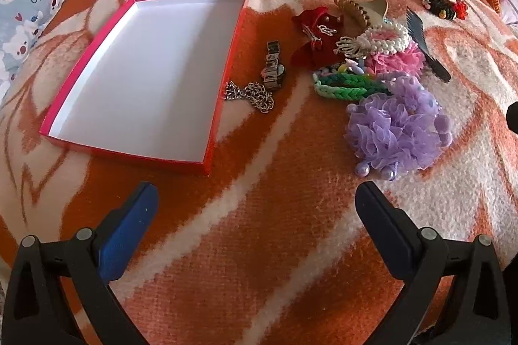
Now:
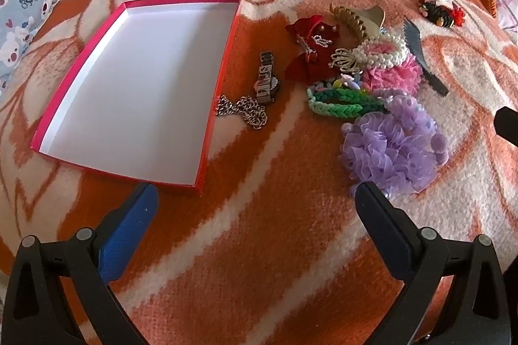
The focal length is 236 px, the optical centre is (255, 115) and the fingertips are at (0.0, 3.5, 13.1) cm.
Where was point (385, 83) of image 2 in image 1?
[388, 68]
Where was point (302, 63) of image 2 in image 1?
[308, 51]
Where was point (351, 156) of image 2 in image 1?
[356, 133]
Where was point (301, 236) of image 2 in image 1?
[307, 214]
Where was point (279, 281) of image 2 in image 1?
[285, 261]
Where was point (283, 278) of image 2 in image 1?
[289, 257]
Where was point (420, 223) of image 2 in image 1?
[425, 205]
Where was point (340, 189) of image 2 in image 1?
[346, 167]
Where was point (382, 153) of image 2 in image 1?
[386, 129]
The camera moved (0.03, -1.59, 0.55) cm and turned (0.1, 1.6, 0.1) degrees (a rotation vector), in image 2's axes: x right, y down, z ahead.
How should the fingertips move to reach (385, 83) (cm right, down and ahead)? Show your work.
In image 1: (388, 68)
Lens distortion: too large to triangulate
Estimated depth ≈ 20.6 cm
Right of the camera ≈ 12.8 cm
Down from the camera ≈ -3.2 cm
Offset = (right, down, depth) - fingertips = (12.8, -3.2, 20.6) - (0.0, 3.5, 13.1) = (12.8, -6.7, 7.5) cm
Would closing now pinch that exact spot? no
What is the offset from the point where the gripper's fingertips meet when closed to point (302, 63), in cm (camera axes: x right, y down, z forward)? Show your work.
In image 1: (308, 51)
Lens distortion: too large to triangulate
Estimated depth ≈ 25.3 cm
Right of the camera ≈ 5.2 cm
Down from the camera ≈ -5.8 cm
Offset = (right, down, depth) - fingertips = (5.2, -5.8, 25.3) - (0.0, 3.5, 13.1) = (5.2, -9.3, 12.2) cm
Would closing now pinch that exact spot? no
